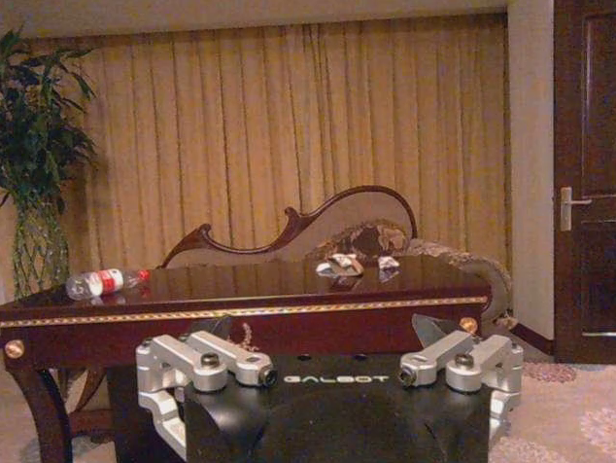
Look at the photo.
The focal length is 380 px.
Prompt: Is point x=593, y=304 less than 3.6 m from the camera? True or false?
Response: true

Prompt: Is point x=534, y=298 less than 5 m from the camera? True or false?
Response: true

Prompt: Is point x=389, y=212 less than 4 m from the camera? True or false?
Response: true

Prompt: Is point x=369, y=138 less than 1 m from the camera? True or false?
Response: false

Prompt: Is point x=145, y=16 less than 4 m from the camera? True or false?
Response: true

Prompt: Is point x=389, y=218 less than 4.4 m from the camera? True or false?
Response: true

